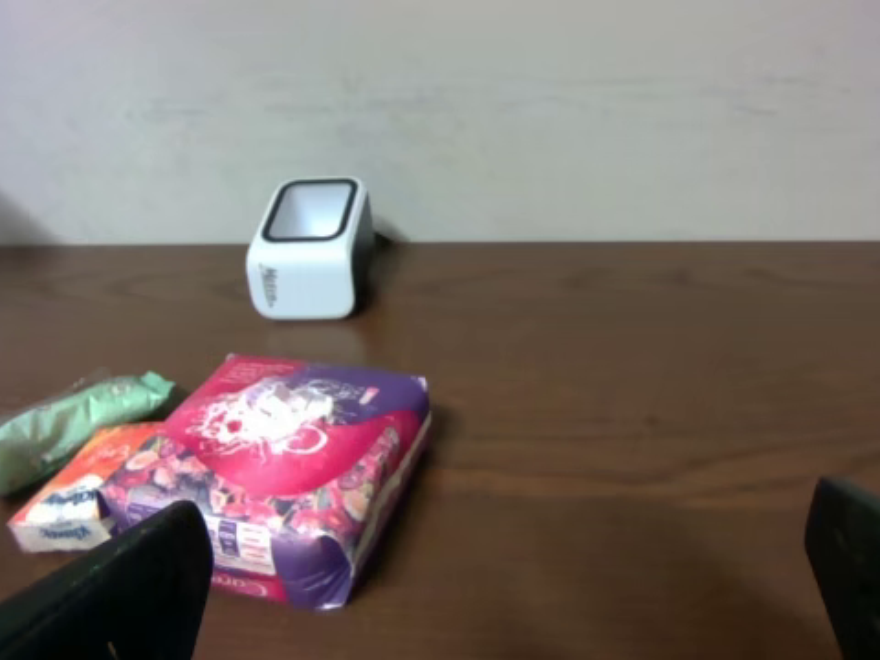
> If the gripper were to line up with the teal packet, would it shift left or right?
Should be left.
> Determine the axial distance between the fingertips and the teal packet.
19.8 centimeters ahead.
